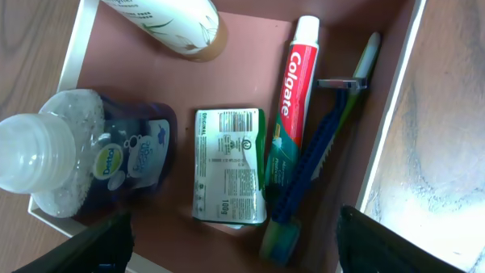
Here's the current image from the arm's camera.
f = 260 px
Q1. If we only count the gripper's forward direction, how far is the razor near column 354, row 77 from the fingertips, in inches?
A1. Estimated 4.6 inches.

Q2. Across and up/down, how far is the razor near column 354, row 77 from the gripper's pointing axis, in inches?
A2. To center the razor near column 354, row 77 on the tool axis, the gripper moves 3.7 inches right and 0.8 inches up.

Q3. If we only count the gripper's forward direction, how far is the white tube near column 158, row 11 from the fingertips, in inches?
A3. Estimated 3.6 inches.

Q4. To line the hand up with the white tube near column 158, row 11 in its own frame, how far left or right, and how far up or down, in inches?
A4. To center the white tube near column 158, row 11 on the tool axis, the gripper moves 1.5 inches left and 2.6 inches up.

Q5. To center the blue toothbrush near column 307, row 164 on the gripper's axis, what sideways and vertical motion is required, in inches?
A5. Move the gripper 2.3 inches right and 1.4 inches down.

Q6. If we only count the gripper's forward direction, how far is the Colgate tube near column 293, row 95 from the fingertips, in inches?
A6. Estimated 4.5 inches.

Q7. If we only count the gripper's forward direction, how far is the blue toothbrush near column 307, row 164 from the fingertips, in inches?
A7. Estimated 3.4 inches.

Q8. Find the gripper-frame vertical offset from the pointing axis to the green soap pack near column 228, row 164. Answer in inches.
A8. The TCP, moving up or down in the gripper's frame to center on the green soap pack near column 228, row 164, needs to go 1.6 inches down.

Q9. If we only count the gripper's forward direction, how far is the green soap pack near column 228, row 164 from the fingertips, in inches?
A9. Estimated 3.8 inches.

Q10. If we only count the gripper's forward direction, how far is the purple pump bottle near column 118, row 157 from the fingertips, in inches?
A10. Estimated 2.9 inches.

